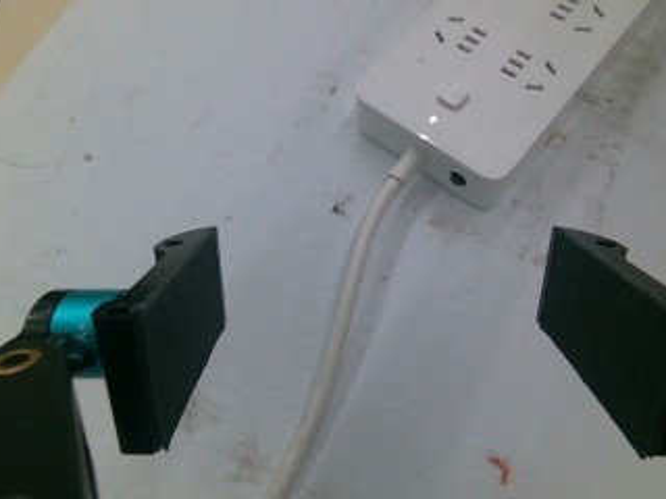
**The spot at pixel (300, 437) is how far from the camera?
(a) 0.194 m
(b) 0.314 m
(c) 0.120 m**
a

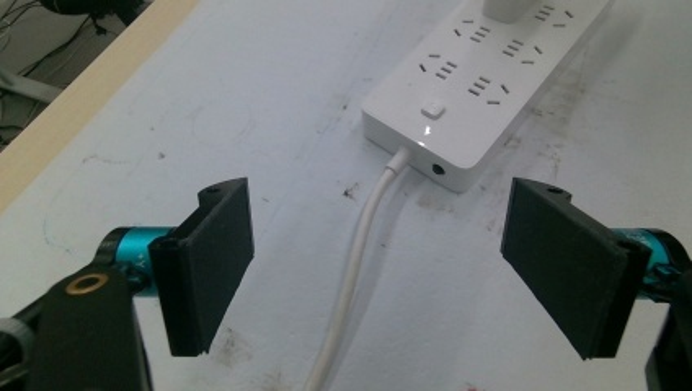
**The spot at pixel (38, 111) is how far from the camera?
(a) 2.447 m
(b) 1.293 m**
b

